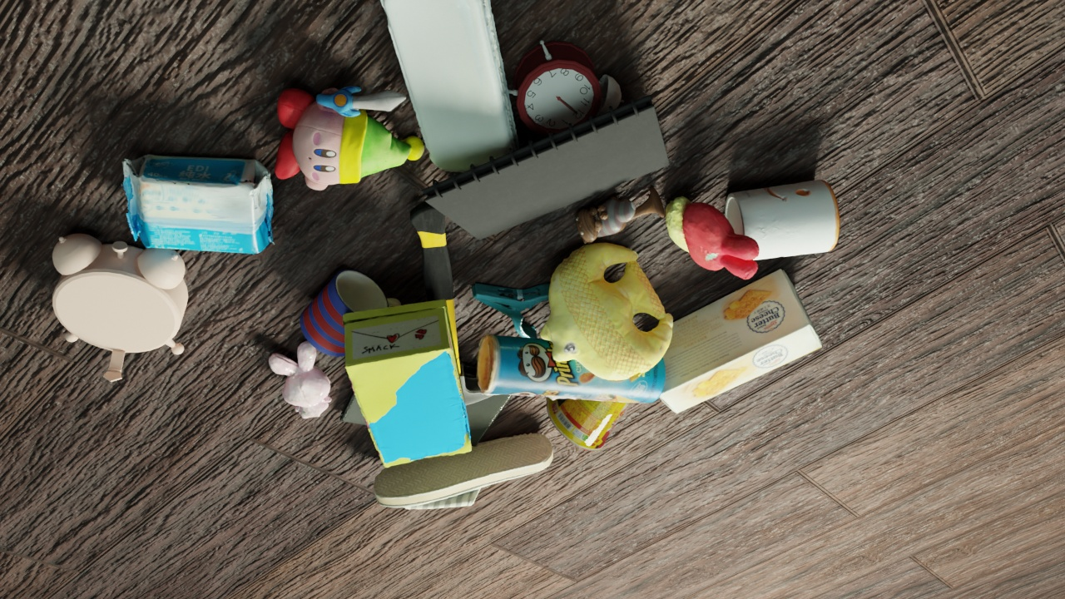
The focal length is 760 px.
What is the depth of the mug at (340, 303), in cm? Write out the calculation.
Edges: (311, 345), (374, 282)
Physical size ≈ 10.8 cm
Apparent size = √((374 − 311)² + (345 − 282)²) = 89 px
Distance from the camera = focal length × physical size / apparent size = 760 × 10.8 / 89 = 92.2 cm
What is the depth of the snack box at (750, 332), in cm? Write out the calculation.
Edges: (659, 399), (811, 324)
Physical size ≈ 21.9 cm
Apparent size = √((811 − 659)² + (399 − 324)²) = 169 px
Distance from the camera = focal length × physical size / apparent size = 760 × 21.9 / 169 = 98.5 cm
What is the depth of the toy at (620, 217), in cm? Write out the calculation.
Edges: (577, 228), (661, 198)
Physical size ≈ 10.1 cm
Apparent size = √((661 − 577)² + (228 − 198)²) = 89 px
Distance from the camera = focal length × physical size / apparent size = 760 × 10.1 / 89 = 86.2 cm
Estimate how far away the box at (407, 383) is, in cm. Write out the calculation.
Edges: (396, 306), (416, 460)
Physical size ≈ 18.5 cm
Apparent size = √((416 − 396)² + (460 − 306)²) = 155 px
Distance from the camera = focal length × physical size / apparent size = 760 × 18.5 / 155 = 90.7 cm
